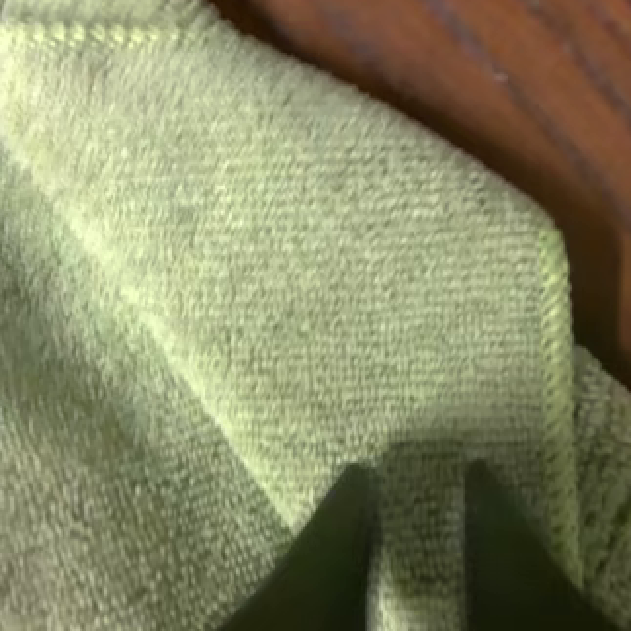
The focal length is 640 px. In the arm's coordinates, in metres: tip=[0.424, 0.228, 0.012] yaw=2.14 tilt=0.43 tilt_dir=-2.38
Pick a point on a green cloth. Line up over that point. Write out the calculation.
Green cloth: pixel (172, 290)
Where the gripper would land: (407, 509)
Gap right in the picture ≈ -0.036 m
Gap up in the picture ≈ 0.033 m
Picture right, in the arm's axes = (cos(yaw), sin(yaw)) = (cos(2.14), sin(2.14)) = (-0.539, 0.842)
Picture up, in the arm's axes = (-sin(yaw), cos(yaw)) = (-0.842, -0.539)
Move = gap right * picture right + gap up * picture up = -0.036 * (-0.539, 0.842) + 0.033 * (-0.842, -0.539) = (-0.008, -0.048) m
Target = tip + move = (0.424, 0.228) + (-0.008, -0.048) = (0.416, 0.180) m
Length of the move = sqrt((-0.008)^2 + (-0.048)^2) = 0.049 m
Lined up before the move (within 0.02 m)? 0.049 >= 0.02, so no
